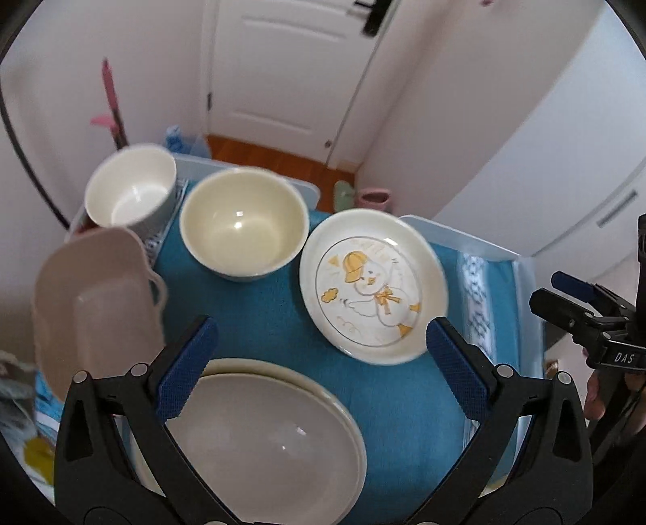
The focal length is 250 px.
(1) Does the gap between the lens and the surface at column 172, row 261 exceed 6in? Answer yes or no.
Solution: yes
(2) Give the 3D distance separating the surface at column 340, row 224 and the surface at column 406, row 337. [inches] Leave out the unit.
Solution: 5.3
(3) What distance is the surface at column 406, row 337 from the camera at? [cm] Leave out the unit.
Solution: 22.4
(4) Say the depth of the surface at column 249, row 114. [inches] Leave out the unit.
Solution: 39.7
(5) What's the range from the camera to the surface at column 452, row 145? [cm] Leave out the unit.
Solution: 45.7
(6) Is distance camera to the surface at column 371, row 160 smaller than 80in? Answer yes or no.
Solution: yes
